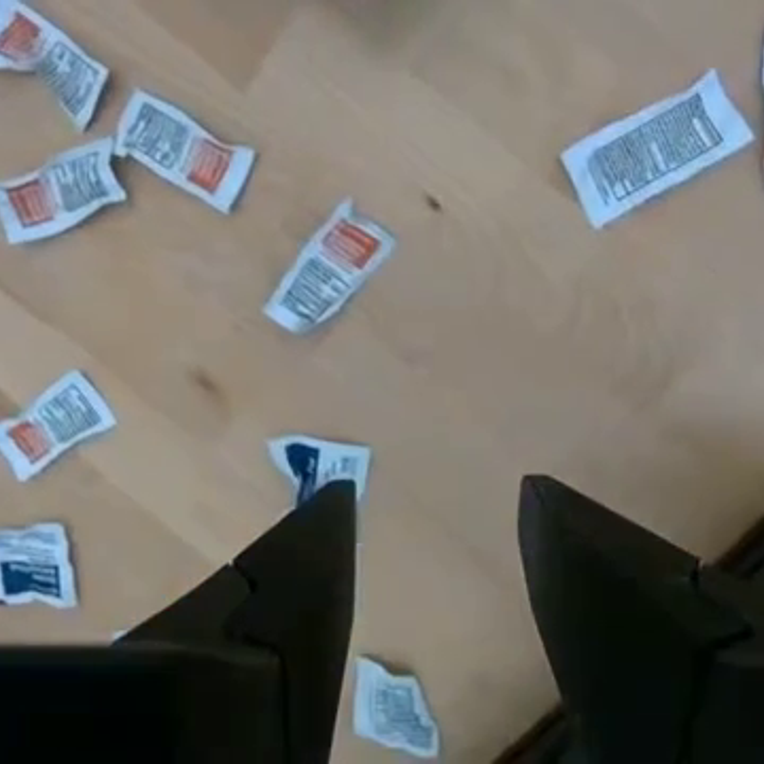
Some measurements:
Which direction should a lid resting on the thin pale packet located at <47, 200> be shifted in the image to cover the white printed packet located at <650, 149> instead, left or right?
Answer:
right
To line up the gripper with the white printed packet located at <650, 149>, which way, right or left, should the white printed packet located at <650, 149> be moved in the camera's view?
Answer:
left
